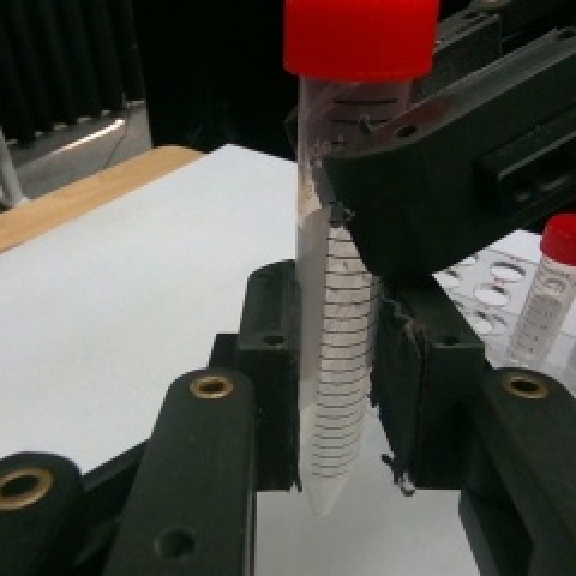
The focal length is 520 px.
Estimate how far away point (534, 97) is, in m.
0.07
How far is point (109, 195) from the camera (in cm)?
52.0
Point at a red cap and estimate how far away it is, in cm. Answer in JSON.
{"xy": [356, 42], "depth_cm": 6.6}
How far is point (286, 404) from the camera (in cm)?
7.6
